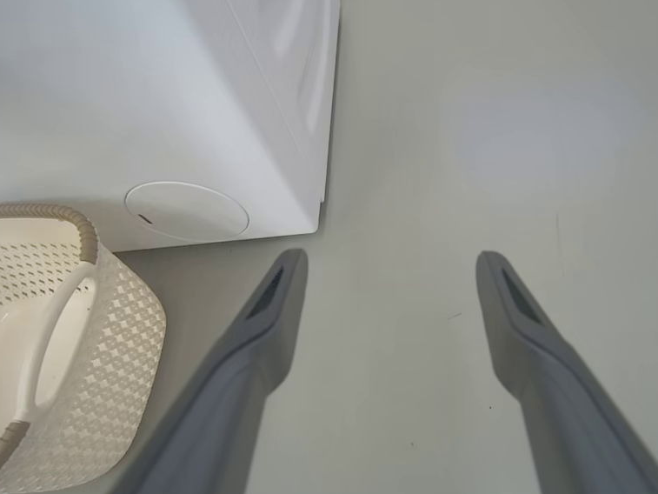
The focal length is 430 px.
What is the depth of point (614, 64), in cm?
49.8
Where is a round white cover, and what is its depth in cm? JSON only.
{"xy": [187, 210], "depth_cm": 39.1}
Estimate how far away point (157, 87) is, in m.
0.27
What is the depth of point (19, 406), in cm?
25.1
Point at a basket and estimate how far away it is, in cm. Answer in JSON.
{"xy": [109, 297], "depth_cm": 33.0}
